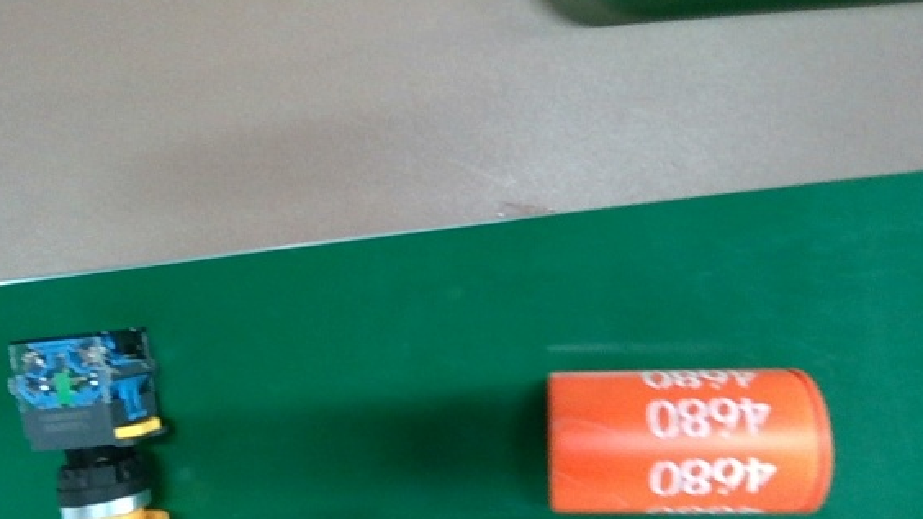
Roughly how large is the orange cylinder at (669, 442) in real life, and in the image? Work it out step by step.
Physical size ~ 8.4 cm
Edges: (549, 442), (832, 442)
Apparent size = 832 - 549 = 283 px
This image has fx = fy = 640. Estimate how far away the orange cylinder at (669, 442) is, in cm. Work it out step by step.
Distance = focal length * physical size / apparent size = 640 * 8.4 / 283 = 19.0 cm
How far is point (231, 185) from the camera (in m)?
0.301
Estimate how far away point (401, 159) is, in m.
0.292
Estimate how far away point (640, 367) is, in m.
0.222
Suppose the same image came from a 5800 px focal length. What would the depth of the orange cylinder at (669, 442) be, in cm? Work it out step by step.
Distance = focal length * physical size / apparent size = 5800 * 8.4 / 283 = 172.2 cm
